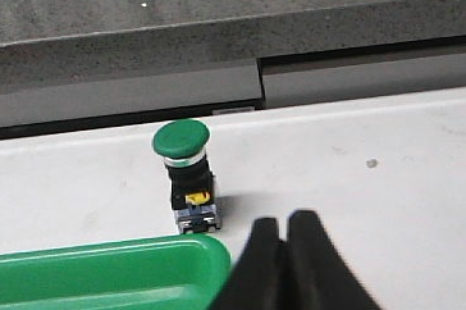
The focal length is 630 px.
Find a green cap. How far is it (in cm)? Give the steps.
Pixel: (182, 137)
Edge pixels: (154, 138), (208, 138)
Size in pixels = 208 - 154 = 54 px
Actual size ≈ 3.6 cm
Distance from the camera = focal length * actual size / size in pixels = 630 * 3.6 / 54 = 42.0 cm
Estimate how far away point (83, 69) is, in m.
0.547
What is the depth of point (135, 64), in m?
0.546
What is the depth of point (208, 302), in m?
0.400
